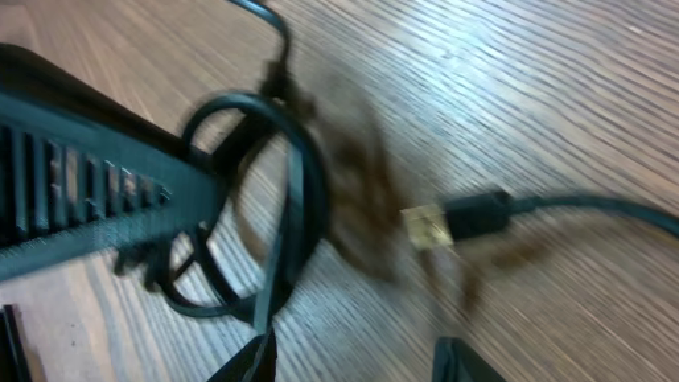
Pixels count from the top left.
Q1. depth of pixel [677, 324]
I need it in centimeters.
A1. Around 11.5 centimeters

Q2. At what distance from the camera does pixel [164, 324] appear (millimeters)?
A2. Around 252 millimeters

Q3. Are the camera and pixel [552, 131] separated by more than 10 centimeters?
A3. Yes

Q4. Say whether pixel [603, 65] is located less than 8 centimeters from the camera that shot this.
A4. No

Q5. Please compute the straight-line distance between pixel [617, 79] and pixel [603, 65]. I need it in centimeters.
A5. Around 0.7 centimeters

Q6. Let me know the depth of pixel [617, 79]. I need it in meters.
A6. Around 0.135 meters

